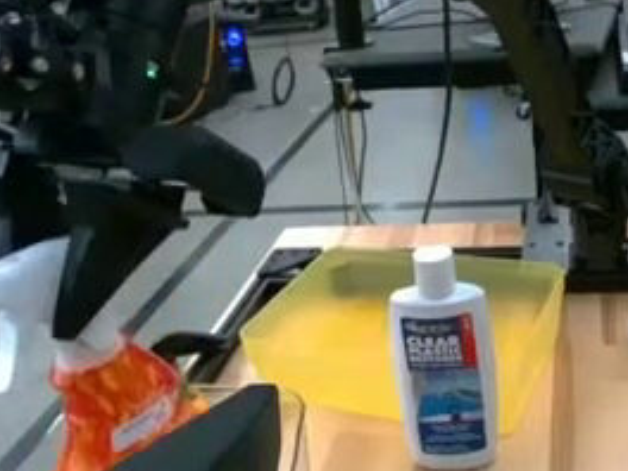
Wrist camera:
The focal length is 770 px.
Edge to edge, how wide is the small white bottle near column 438, row 310?
My estimate is 7.1 cm.
What is the distance between the camera and the orange spray bottle near column 127, row 400?
Looks like 39.9 cm.
What depth does the camera see the small white bottle near column 438, row 310 at?
I'd say 52.4 cm.
From this vantage point, how far off is the yellow tray near column 343, row 308?
81.0 cm or so.
